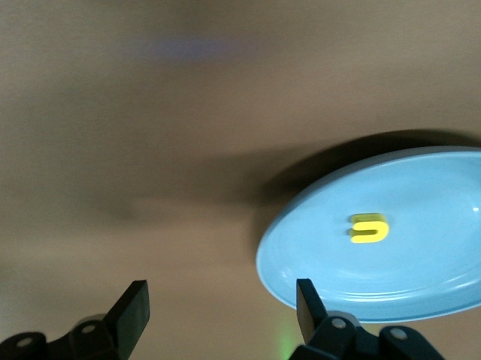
Relative to the small yellow letter at pixel (368, 229), does the gripper go toward or away from it when sliding slightly left in the camera's view?
=> away from
Gripper yanks the small yellow letter at pixel (368, 229) sideways, camera view: which way does it go, left or right?
=> left
On which side should I place a label so it sits over the blue plate at pixel (421, 278), left or right?
=> right
